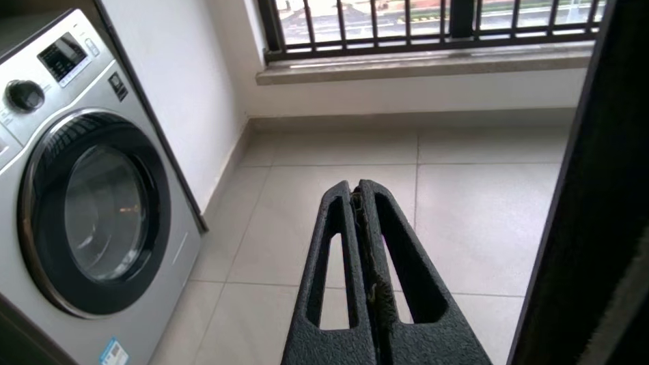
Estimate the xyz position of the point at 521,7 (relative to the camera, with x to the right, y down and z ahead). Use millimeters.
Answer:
(699, -621, 1603)

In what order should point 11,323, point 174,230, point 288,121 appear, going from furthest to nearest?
point 288,121
point 174,230
point 11,323

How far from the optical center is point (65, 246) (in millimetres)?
882

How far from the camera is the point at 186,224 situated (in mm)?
1392

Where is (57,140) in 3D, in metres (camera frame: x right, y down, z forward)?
(-0.539, -0.085, 0.881)

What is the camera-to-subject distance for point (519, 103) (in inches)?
65.93

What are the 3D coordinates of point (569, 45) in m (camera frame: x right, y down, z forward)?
(0.862, -0.483, 1.581)

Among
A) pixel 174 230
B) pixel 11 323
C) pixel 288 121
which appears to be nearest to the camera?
pixel 11 323

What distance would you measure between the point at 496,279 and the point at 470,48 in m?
0.87

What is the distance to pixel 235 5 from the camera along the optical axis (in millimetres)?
1651

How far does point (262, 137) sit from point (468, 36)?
0.91 meters

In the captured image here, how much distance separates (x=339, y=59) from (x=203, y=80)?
54.5 centimetres

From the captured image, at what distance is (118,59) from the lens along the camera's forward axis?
1145mm

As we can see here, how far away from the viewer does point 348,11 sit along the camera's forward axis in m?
1.70

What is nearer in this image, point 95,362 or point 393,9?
point 95,362

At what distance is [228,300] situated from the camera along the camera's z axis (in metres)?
1.35

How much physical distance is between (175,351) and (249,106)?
104.7cm

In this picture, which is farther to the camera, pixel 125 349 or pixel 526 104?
pixel 526 104

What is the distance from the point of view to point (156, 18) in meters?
1.32

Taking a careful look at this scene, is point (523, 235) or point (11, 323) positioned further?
point (523, 235)

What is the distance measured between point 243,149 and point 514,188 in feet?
3.51

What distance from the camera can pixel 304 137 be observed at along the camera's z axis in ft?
6.17

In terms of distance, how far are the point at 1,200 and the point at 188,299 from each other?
703 millimetres
